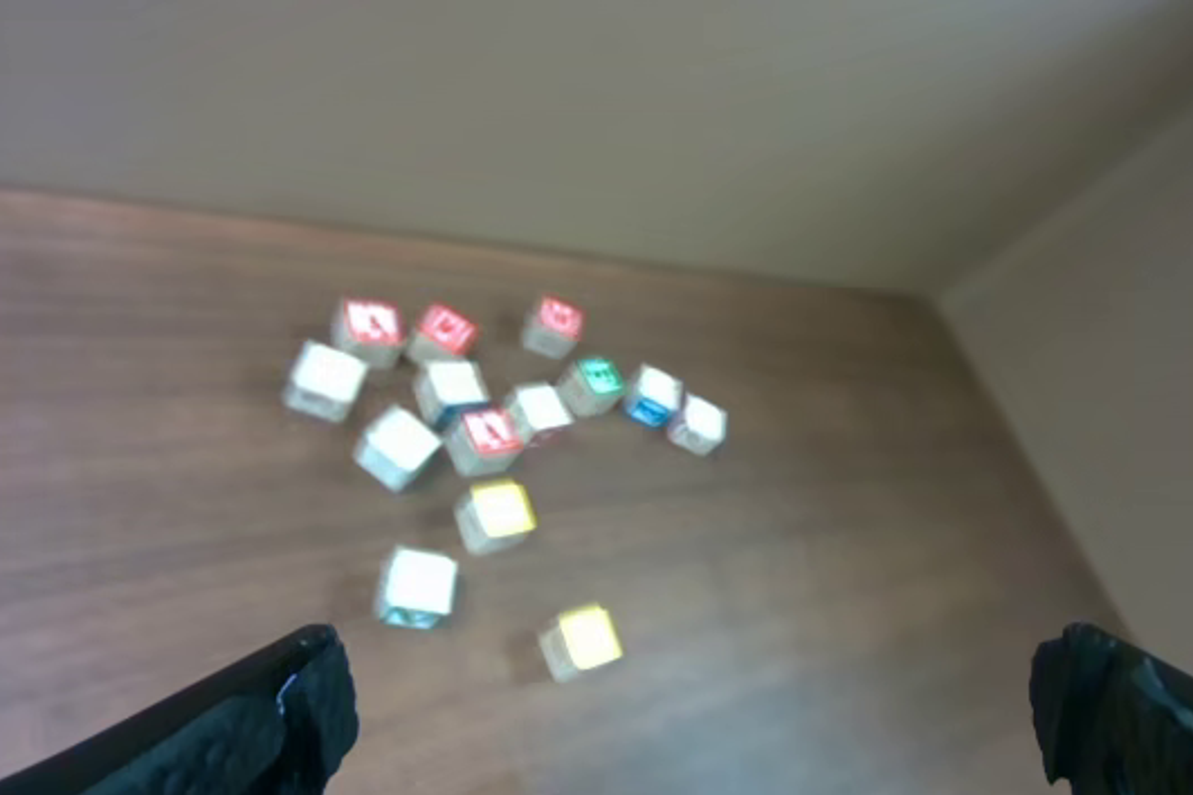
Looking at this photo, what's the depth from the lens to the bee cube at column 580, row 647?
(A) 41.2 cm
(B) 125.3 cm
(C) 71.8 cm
(A) 41.2 cm
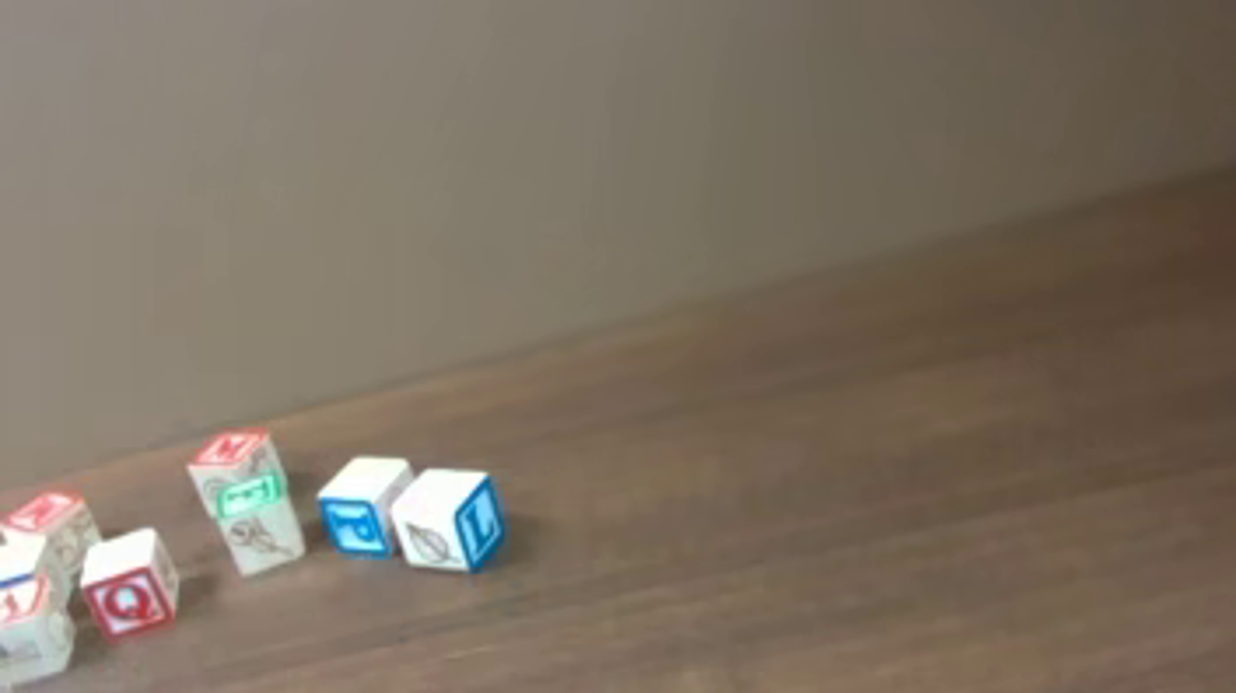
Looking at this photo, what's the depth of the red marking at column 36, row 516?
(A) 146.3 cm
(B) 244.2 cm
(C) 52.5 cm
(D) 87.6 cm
(C) 52.5 cm
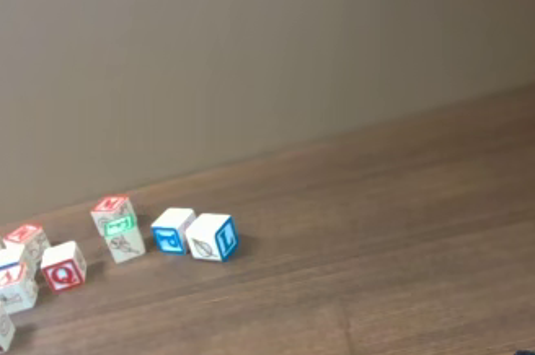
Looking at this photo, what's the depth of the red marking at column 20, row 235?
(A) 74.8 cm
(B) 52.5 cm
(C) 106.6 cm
(B) 52.5 cm
